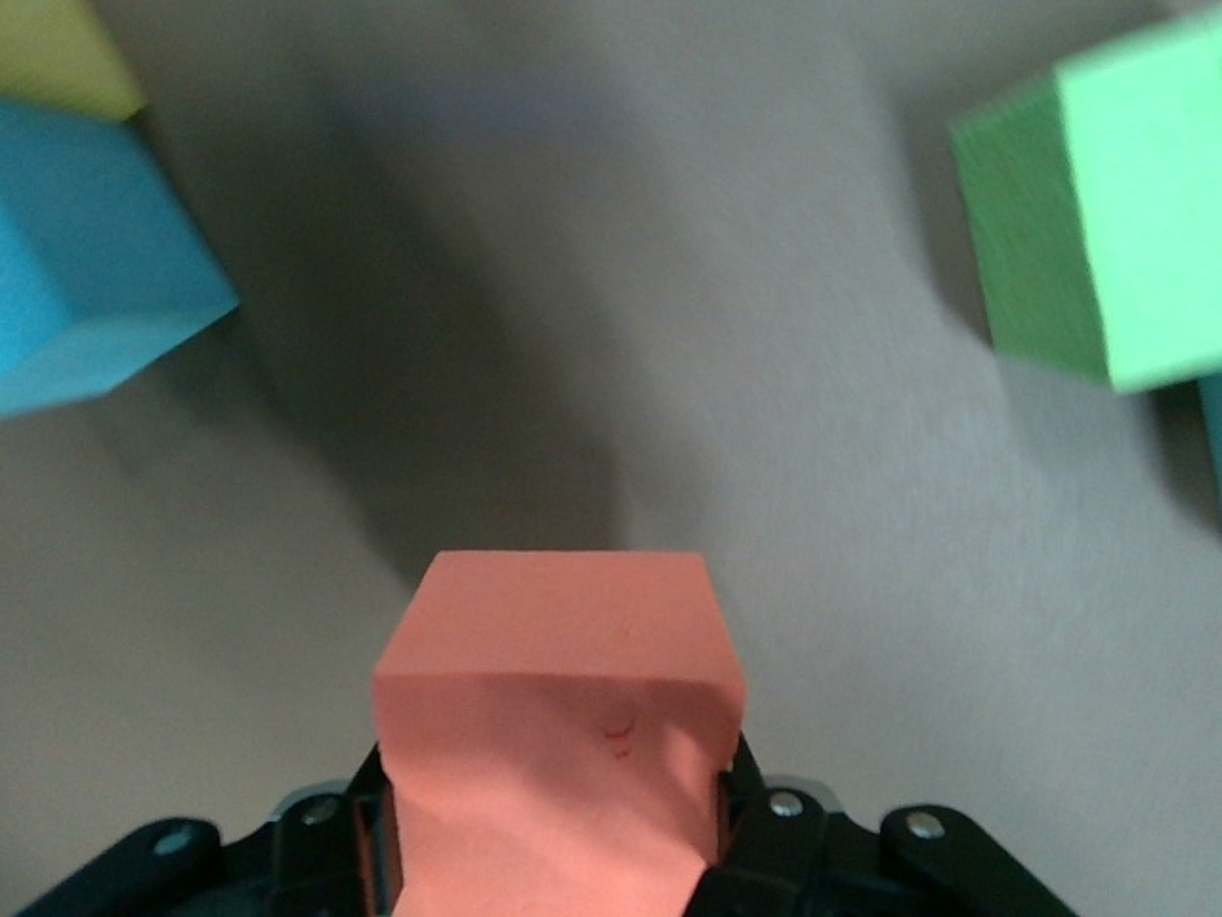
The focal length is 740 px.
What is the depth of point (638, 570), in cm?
16.7
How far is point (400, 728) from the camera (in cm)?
12.0
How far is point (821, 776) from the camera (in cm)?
23.7
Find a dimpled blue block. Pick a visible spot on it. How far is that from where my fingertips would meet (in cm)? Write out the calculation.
Where the fingertips would meet: pixel (566, 730), depth ≈ 16.4 cm
Dimpled blue block: pixel (111, 277), depth ≈ 18.2 cm
Ahead = object depth − fingertip depth = 18.2 − 16.4 = 1.8 cm
Right of the fingertips ≈ -11.4 cm
Down from the fingertips ≈ -10.5 cm
Total distance = √(ahead² + right² + down²) = √(1.8² + (-11.4)² + (-10.5)²) = 15.6 cm
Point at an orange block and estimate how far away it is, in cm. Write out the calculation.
Location: (562, 692)
Edge pixels: (379, 734), (737, 734)
Size in the image = 737 − 379 = 358 px
Physical size ≈ 5.9 cm
Depth = focal length × physical size ÷ size in the image = 740 × 5.9 ÷ 358 = 12.2 cm
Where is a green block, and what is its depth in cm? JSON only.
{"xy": [1089, 170], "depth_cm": 13.6}
